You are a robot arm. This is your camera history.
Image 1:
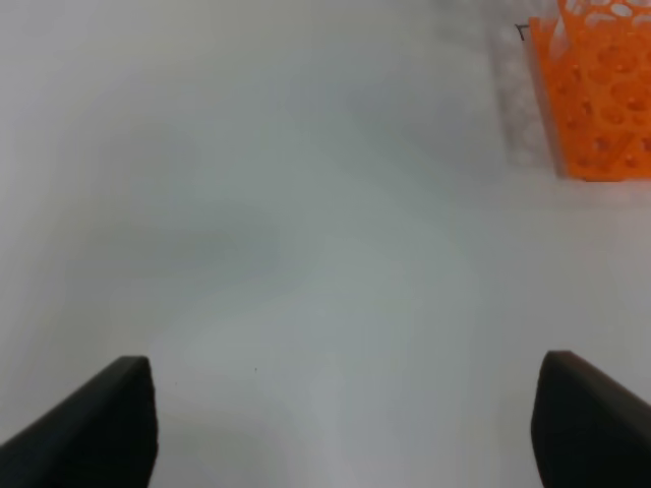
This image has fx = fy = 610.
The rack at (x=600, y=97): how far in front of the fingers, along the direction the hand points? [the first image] 32.6 cm more.
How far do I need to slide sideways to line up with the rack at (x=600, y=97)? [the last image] Around 18.1 cm right.
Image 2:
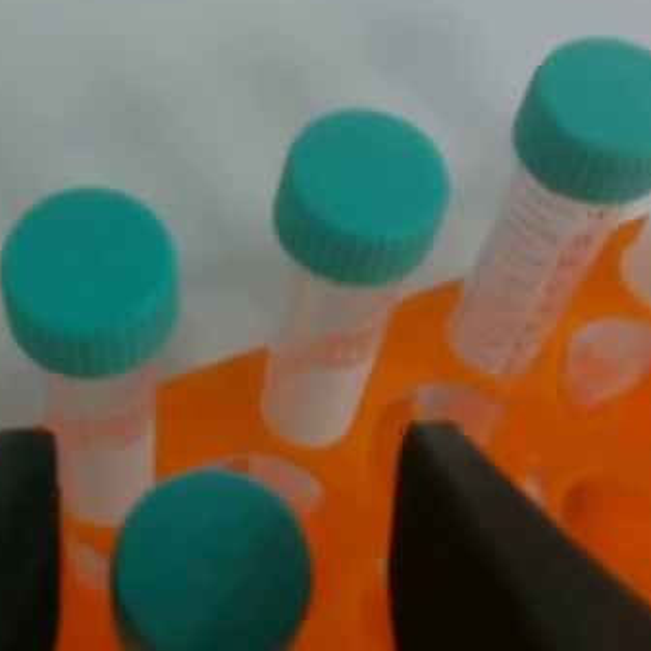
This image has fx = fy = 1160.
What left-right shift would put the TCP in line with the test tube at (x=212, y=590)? Just about 0.2 cm left.
